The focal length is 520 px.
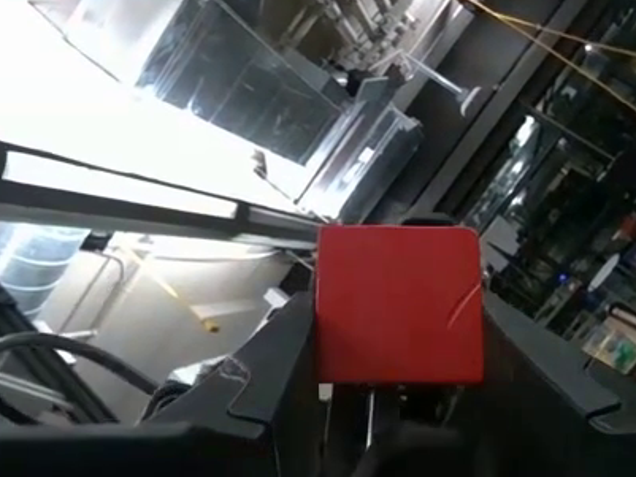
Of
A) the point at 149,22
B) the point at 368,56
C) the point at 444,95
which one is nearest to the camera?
the point at 149,22

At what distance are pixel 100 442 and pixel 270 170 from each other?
3.24 metres

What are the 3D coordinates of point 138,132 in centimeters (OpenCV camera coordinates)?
(-67.8, -40.5, 200.3)

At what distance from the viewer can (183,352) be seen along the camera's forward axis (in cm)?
430.5

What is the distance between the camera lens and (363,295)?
9.4cm

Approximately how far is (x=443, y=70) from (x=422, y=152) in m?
0.79

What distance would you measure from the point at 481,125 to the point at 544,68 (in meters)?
0.73

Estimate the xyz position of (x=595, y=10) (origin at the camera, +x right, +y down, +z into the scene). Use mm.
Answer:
(2410, -1985, 4260)

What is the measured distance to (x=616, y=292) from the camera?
13.249 feet

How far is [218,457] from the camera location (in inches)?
1.62

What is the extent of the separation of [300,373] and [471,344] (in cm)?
3.5

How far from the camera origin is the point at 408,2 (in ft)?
11.22

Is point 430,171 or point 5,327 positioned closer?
point 5,327

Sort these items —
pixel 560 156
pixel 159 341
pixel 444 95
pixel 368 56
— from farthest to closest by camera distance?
1. pixel 444 95
2. pixel 560 156
3. pixel 159 341
4. pixel 368 56

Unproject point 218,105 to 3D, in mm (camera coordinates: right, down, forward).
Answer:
(-415, -560, 2189)

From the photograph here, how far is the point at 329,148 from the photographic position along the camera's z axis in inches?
141.67

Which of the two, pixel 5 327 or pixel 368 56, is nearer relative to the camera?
pixel 5 327

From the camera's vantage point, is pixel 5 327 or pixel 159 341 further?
pixel 159 341

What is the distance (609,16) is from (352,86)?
260.3 centimetres

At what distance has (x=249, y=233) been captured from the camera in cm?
256.4

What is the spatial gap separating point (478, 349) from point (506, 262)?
4551 mm

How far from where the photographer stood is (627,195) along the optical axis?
3911mm

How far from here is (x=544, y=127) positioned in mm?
4328
